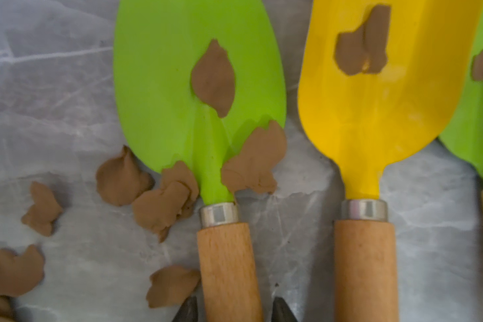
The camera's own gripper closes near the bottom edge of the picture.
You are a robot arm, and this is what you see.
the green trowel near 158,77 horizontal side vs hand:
left
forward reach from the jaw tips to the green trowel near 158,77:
4cm
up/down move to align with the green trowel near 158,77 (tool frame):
8cm up
